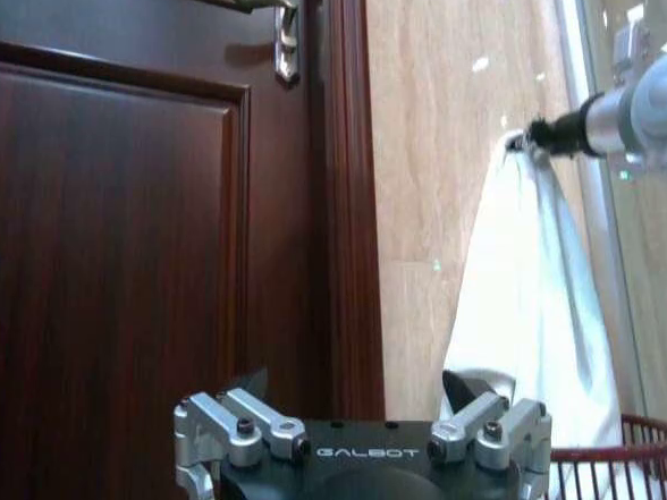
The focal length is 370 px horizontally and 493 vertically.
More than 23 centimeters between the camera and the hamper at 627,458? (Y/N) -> Y
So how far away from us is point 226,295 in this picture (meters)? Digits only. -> 0.614
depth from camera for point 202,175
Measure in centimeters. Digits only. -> 63.5
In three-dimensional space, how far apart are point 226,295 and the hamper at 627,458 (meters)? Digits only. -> 0.548
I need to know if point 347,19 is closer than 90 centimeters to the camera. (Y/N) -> Y
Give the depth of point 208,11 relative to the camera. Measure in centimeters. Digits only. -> 69.0
